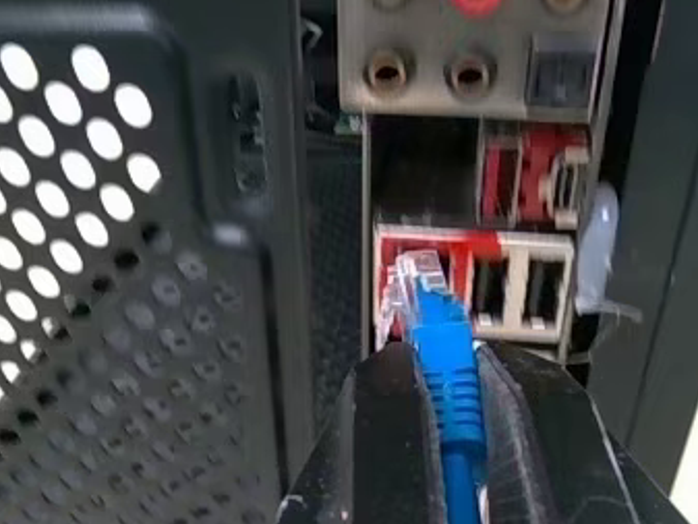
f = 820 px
the port at pixel column 456, row 268 observed depth (cm): 13.4
point column 628, row 13 observed depth (cm): 11.1
nearer of point column 247, row 429 and point column 315, row 9: point column 315, row 9
additional distance point column 193, row 357 beyond point column 690, row 179 (cm): 2.5
point column 342, row 259 distance from viewpoint (cm): 13.5
measured depth of point column 678, row 170 (cm): 12.1
d(the port at pixel column 456, row 268, point column 247, row 429) (cm): 5.2
